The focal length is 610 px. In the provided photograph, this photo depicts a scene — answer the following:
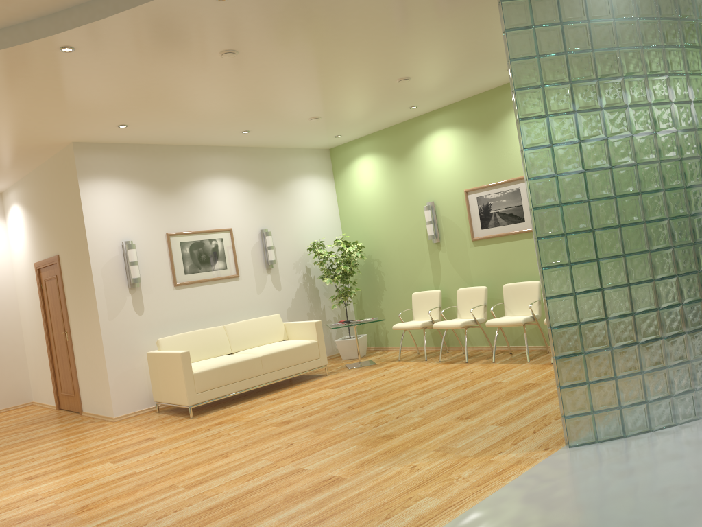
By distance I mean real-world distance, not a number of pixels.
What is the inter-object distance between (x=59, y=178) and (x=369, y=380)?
15.1ft

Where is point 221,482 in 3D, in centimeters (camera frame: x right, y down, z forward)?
(-94, 159, 442)

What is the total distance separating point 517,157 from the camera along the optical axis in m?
7.57

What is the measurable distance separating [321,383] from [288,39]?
4.25m

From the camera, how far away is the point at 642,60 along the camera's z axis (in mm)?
4191

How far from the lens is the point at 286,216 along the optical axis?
365 inches

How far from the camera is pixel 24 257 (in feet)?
29.7

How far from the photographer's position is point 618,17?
415cm

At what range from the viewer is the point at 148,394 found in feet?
24.6

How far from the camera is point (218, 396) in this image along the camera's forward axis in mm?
6987

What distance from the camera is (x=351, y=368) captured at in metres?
8.35

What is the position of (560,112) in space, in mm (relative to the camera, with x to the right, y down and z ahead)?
(1395, -1002, 4049)

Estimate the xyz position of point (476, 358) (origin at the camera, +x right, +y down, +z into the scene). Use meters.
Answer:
(1.59, 1.20, 7.71)

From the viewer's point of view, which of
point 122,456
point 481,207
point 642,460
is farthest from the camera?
point 481,207

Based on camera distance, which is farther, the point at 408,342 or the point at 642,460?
the point at 408,342

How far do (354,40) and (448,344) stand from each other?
15.7 feet

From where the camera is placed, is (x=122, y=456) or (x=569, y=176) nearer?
(x=569, y=176)

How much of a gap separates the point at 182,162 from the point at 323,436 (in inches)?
180

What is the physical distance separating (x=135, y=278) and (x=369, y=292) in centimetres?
373

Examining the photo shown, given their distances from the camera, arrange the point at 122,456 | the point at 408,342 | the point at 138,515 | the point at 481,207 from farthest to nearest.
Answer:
the point at 408,342 > the point at 481,207 > the point at 122,456 > the point at 138,515

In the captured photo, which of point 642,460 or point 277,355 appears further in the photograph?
point 277,355

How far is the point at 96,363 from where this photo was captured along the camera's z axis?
24.3 ft

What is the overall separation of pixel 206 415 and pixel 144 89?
11.5ft
